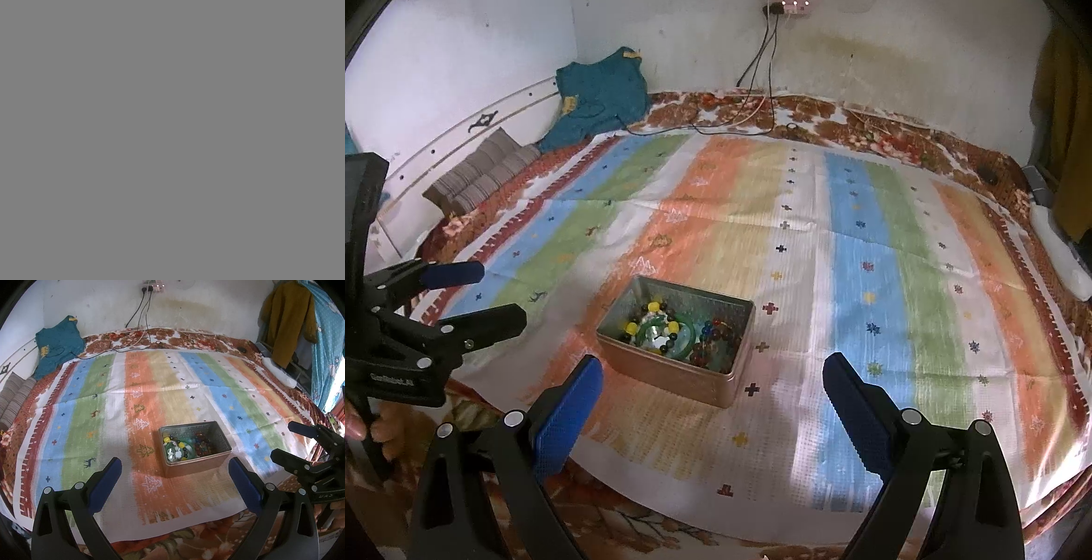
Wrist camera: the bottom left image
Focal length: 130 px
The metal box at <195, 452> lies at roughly 31 centimetres from the camera.
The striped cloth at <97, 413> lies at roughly 35 centimetres from the camera.
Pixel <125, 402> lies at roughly 40 centimetres from the camera.
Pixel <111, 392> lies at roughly 42 centimetres from the camera.
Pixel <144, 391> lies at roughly 45 centimetres from the camera.
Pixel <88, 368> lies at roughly 52 centimetres from the camera.
